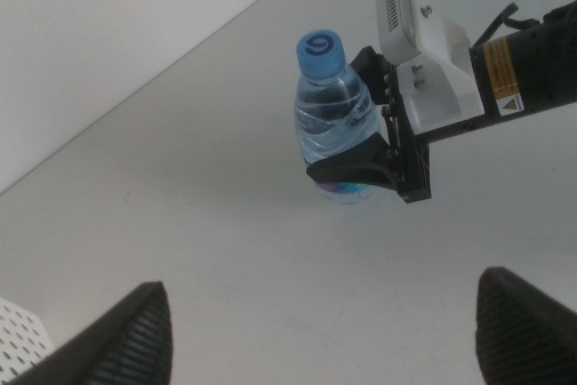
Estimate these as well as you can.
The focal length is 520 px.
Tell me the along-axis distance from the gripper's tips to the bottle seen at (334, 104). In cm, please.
About 25 cm
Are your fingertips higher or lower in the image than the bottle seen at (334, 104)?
Lower
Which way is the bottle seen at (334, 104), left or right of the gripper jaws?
Right
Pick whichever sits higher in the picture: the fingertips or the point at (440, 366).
The fingertips
